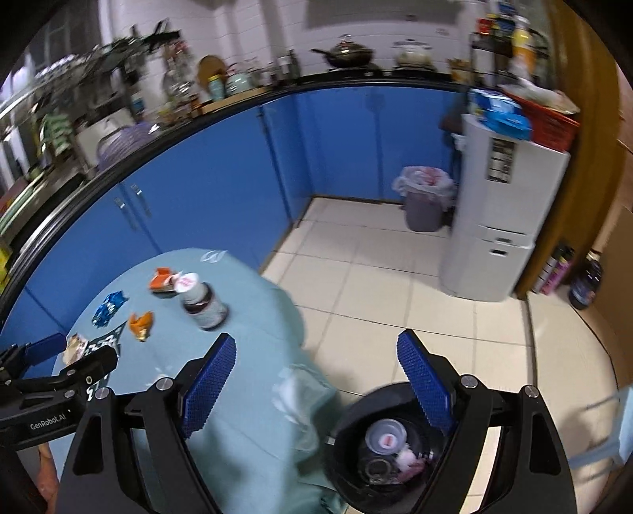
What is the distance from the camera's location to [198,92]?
1.050 m

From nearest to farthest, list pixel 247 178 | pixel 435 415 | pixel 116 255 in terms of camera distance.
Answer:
1. pixel 435 415
2. pixel 116 255
3. pixel 247 178

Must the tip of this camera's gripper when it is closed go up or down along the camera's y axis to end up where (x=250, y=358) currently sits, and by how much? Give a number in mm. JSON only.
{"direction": "down", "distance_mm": 60}

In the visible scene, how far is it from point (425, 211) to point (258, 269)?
89.8 centimetres

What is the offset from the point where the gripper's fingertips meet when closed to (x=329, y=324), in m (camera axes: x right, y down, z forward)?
(0.053, 0.186, 0.815)

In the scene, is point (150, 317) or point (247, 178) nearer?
point (150, 317)

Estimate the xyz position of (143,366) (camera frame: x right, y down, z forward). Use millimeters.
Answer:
(-234, 132, 248)

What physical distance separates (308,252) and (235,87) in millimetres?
1112

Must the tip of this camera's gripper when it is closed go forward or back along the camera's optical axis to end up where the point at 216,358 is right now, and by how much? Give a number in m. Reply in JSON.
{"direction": "back", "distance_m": 0.038}

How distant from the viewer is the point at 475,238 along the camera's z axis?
2.325 feet

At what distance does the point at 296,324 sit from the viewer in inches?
12.10

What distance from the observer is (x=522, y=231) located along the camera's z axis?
601mm

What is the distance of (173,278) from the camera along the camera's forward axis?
1.097 feet

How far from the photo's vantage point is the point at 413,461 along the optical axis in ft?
1.241

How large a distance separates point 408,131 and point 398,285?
0.808m

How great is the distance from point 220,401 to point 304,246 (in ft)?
3.666

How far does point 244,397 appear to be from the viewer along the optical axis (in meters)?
0.211

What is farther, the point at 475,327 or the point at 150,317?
the point at 475,327

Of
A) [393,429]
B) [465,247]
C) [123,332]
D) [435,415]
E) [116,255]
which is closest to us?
[435,415]

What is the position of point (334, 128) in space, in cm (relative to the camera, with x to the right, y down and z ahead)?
(10.7, -79.3, 121.3)

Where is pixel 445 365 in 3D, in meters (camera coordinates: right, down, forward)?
(0.050, 0.038, 0.080)

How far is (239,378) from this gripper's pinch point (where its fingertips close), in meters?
0.150

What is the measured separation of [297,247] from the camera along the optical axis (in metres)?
1.306

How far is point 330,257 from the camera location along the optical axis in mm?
1211

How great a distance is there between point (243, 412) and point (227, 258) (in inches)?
9.74

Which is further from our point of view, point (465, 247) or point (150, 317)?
point (465, 247)

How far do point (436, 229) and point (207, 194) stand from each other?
113.7cm
